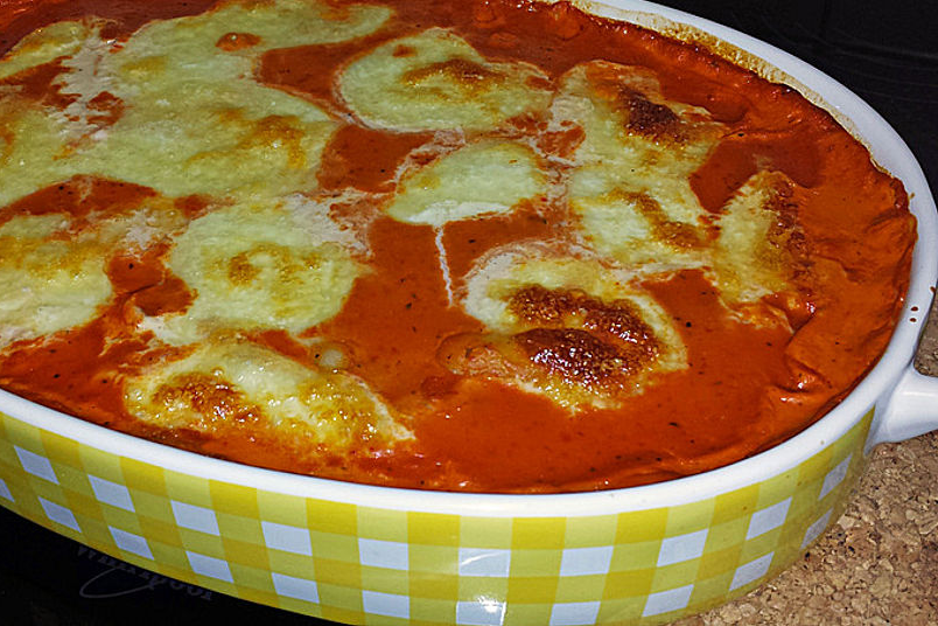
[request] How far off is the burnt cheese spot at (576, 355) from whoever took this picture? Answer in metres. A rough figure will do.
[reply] 0.46 m
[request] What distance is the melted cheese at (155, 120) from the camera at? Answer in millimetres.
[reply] 540 mm
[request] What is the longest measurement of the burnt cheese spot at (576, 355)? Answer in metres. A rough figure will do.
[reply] 0.03 m
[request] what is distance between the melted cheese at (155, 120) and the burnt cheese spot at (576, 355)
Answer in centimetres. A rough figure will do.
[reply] 16 cm
